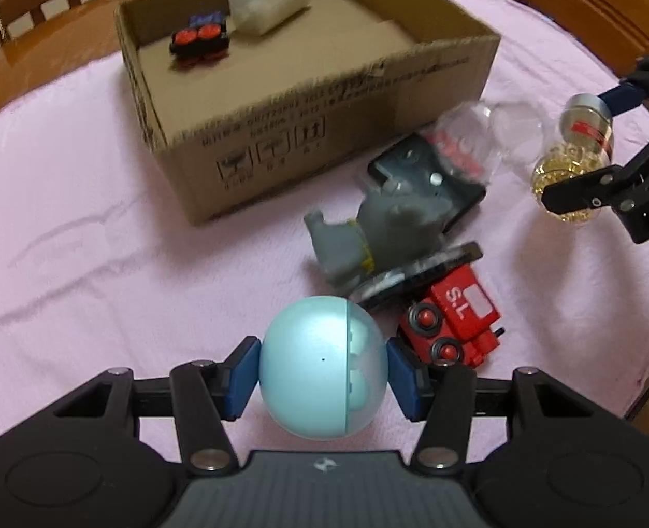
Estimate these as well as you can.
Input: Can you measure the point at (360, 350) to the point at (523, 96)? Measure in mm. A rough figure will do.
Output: Somewhere around 308 millimeters.
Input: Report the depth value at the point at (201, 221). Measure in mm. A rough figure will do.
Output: The camera is 231 millimeters from the point at (201, 221).
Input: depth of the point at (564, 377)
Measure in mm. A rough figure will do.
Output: I'd estimate 197 millimeters.
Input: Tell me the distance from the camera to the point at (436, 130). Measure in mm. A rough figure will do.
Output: Looks like 249 millimeters.
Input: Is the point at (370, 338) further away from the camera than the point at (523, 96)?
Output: No.
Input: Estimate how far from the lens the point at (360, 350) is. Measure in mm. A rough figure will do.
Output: The depth is 130 millimeters.
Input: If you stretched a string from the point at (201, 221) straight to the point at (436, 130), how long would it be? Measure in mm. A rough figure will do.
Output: 168 millimeters
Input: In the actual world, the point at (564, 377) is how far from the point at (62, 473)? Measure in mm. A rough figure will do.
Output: Somewhere around 246 millimeters.
